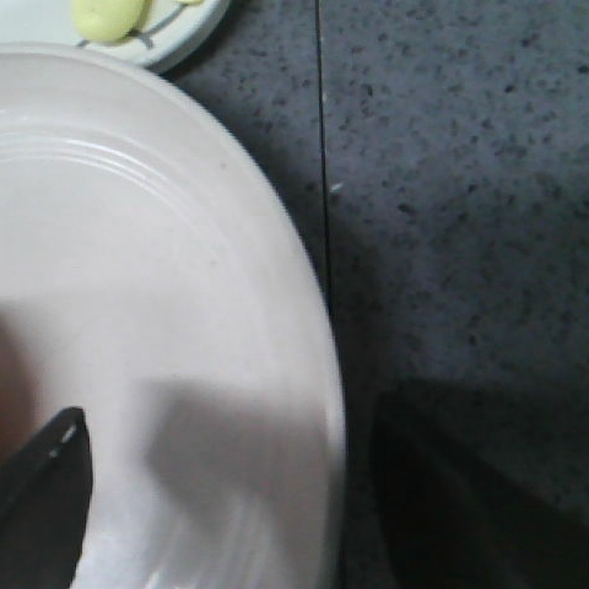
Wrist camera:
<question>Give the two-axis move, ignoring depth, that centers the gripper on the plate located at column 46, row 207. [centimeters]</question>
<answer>left: 5; up: 3</answer>
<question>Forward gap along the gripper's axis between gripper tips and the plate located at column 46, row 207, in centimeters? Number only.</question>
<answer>7</answer>
